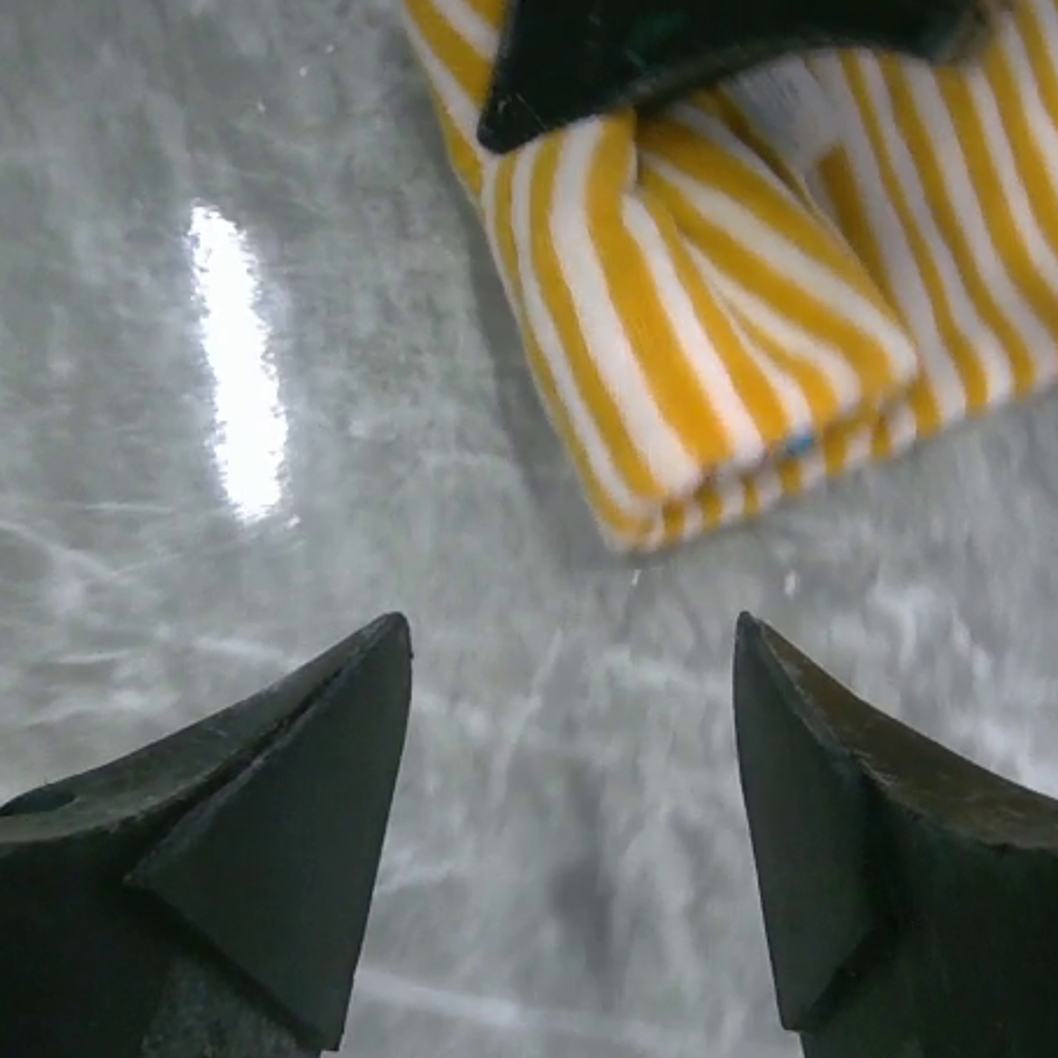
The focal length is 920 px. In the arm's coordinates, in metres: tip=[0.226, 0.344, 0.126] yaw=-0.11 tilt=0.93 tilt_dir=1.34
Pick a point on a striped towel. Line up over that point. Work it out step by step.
Striped towel: pixel (749, 324)
Where the gripper would land: (526, 611)
Gap right in the image ≈ 0.053 m
Gap up in the image ≈ 0.073 m
Image right, in the arm's axes = (cos(yaw), sin(yaw)) = (cos(-0.11), sin(-0.11)) = (0.994, -0.110)
Image up, in the arm's axes = (-sin(yaw), cos(yaw)) = (0.110, 0.994)
Move = gap right × image right + gap up × image up = 0.053 × (0.994, -0.110) + 0.073 × (0.110, 0.994) = (0.061, 0.067) m
Goal = tip + move = (0.226, 0.344) + (0.061, 0.067) = (0.287, 0.411) m
Length of the move = √(0.061² + 0.067²) = 0.091 m
Lined up already (within 0.02 m)? 0.091 ≥ 0.02, so no
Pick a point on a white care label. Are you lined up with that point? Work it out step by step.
White care label: pixel (780, 96)
Where the gripper would land: (526, 611)
Gap right in the image ≈ 0.071 m
Gap up in the image ≈ 0.148 m
Image right, in the arm's axes = (cos(yaw), sin(yaw)) = (cos(-0.11), sin(-0.11)) = (0.994, -0.110)
Image up, in the arm's axes = (-sin(yaw), cos(yaw)) = (0.110, 0.994)
Move = gap right × image right + gap up × image up = 0.071 × (0.994, -0.110) + 0.148 × (0.110, 0.994) = (0.087, 0.139) m
Goal = tip + move = (0.226, 0.344) + (0.087, 0.139) = (0.313, 0.483) m
Length of the move = √(0.087² + 0.139²) = 0.164 m
Lined up (within 0.02 m)? 0.164 ≥ 0.02, so no
